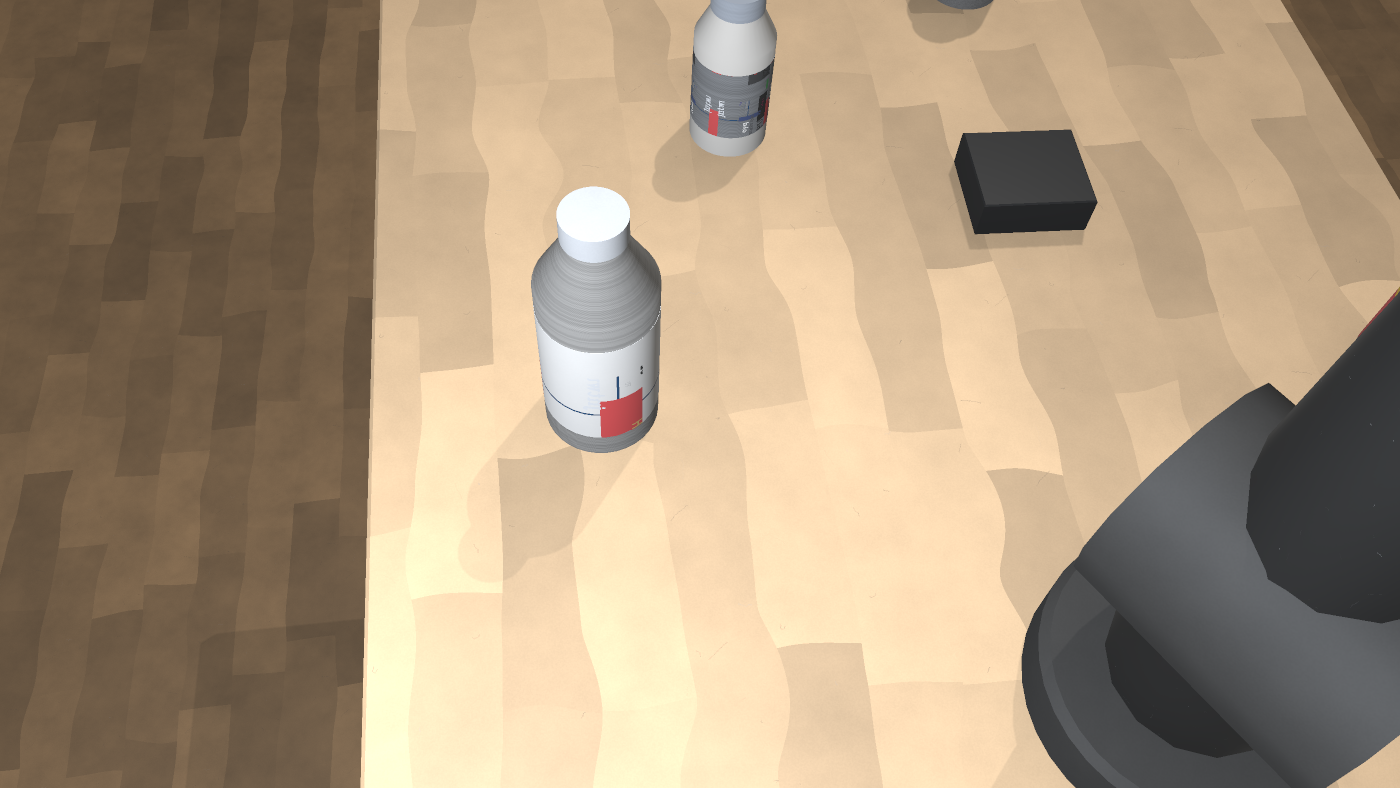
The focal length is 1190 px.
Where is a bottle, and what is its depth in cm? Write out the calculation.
Location: (598, 325)
Endpoints: (535, 320), (660, 320)
Size in the image = 660 - 535 = 125 px
Physical size ≈ 5.4 cm
Distance = focal length × physical size / size in the image = 1190 × 5.4 / 125 = 51.4 cm
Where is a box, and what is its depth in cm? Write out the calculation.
Location: (1024, 181)
Endpoints: (960, 184), (1088, 178)
Size in the image = √((1088 - 960)² + (184 - 178)²) = 128 px
Physical size ≈ 7.1 cm
Distance = focal length × physical size / size in the image = 1190 × 7.1 / 128 = 66.0 cm
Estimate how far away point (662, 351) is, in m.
0.626
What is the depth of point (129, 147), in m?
1.664
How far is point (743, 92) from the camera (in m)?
0.664
